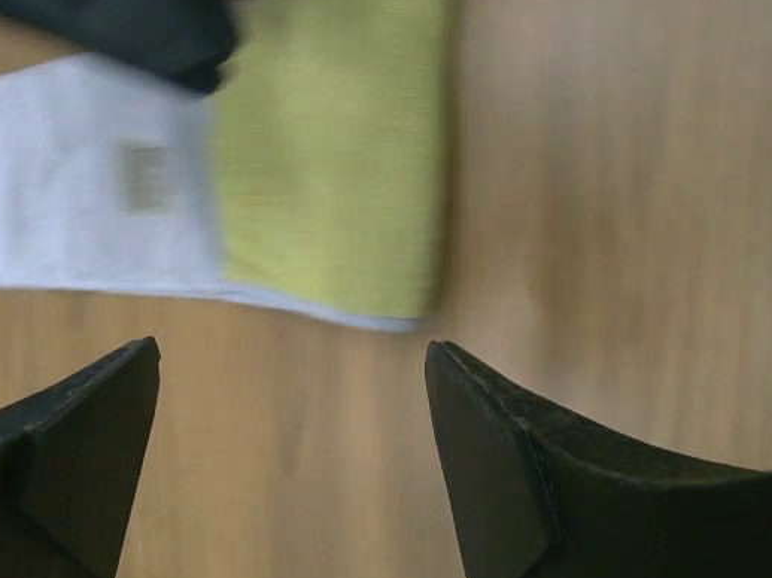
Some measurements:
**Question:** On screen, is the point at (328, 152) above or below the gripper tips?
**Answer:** above

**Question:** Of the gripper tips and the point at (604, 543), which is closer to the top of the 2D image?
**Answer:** the gripper tips

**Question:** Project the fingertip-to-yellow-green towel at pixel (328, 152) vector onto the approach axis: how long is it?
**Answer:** 9.3 centimetres

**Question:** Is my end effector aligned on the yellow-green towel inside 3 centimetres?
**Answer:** yes

